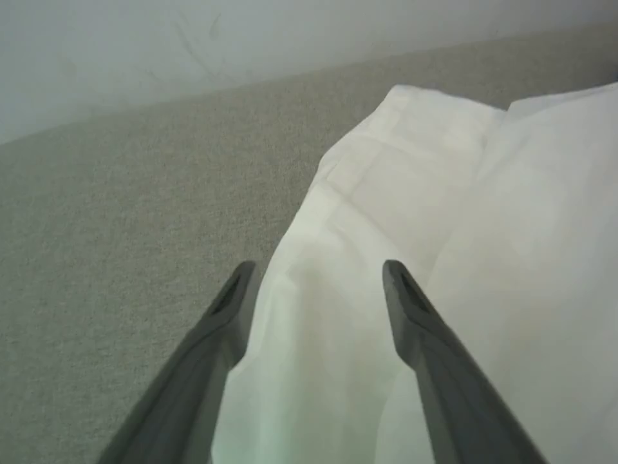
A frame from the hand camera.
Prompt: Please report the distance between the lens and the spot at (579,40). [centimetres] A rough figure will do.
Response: Approximately 26 centimetres.

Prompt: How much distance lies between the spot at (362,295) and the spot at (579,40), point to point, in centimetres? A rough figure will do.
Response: Approximately 32 centimetres.

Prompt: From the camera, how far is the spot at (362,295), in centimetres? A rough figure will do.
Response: Approximately 16 centimetres.

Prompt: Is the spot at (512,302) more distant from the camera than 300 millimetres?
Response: Nope.

